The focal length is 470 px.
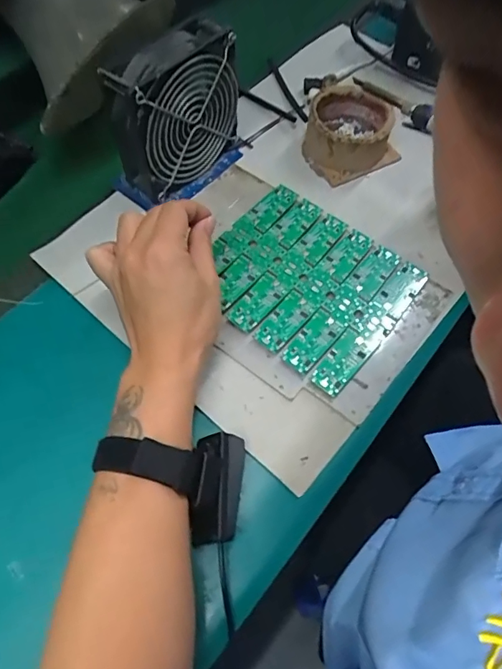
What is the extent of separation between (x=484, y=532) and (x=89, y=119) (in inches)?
20.46

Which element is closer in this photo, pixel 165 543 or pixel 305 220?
pixel 165 543

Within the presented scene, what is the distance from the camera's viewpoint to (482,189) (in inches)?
3.33

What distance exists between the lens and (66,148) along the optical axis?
494mm

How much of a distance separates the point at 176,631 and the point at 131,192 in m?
0.381

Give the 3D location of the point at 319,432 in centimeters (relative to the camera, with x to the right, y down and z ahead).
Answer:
(5.2, 7.5, 36.3)

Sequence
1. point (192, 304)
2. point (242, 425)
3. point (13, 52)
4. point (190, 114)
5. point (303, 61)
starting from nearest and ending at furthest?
point (192, 304) → point (242, 425) → point (190, 114) → point (13, 52) → point (303, 61)

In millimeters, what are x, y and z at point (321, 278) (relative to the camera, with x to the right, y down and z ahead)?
(62, -49, 418)

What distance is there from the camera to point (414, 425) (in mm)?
496

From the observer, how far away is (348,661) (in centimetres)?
41.1

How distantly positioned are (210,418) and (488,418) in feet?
1.040

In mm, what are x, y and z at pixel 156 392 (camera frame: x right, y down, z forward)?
(-62, 38, 311)

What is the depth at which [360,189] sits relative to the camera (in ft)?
1.586

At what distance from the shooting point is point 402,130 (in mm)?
521

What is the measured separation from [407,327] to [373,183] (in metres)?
0.171

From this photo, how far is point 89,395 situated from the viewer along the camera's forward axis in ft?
1.245

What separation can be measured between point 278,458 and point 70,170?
37.4cm

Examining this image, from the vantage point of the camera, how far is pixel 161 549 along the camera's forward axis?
0.896 feet

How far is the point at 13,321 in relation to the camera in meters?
0.399

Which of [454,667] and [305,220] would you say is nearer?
[454,667]

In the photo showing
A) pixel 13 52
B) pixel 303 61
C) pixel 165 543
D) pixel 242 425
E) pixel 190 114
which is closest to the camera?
pixel 165 543

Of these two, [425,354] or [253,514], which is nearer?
[253,514]

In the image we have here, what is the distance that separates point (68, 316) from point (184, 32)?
266 mm
